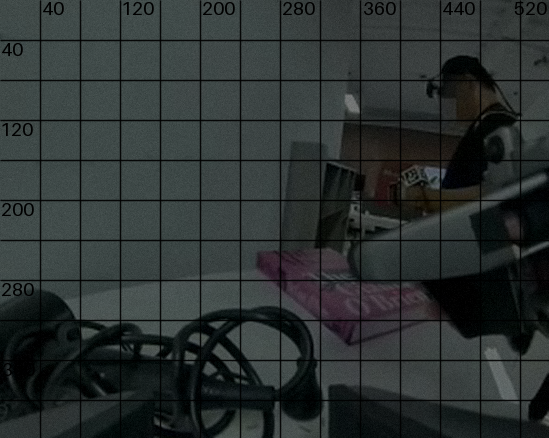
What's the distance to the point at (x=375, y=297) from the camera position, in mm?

around 351 millimeters

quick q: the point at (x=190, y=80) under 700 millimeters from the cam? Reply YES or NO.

YES

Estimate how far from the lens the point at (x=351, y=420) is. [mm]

around 72 millimeters

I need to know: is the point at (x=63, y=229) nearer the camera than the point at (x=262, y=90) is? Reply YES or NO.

YES

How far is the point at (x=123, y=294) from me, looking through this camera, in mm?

around 322 millimeters

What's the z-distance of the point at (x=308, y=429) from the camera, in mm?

around 136 millimeters

